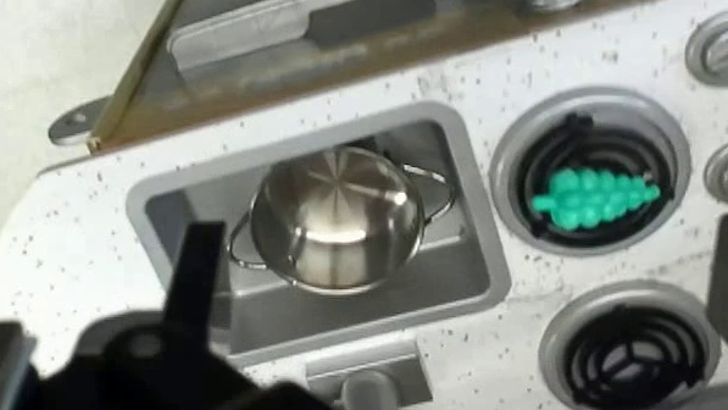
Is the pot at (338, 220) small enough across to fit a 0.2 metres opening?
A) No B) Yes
B) Yes
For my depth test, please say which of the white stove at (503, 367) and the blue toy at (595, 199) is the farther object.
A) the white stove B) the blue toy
A) the white stove
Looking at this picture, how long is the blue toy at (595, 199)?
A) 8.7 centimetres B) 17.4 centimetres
A) 8.7 centimetres
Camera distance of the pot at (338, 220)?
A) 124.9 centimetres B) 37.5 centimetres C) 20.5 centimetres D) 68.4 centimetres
D) 68.4 centimetres
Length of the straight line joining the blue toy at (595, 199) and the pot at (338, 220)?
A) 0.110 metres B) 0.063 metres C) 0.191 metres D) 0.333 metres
C) 0.191 metres
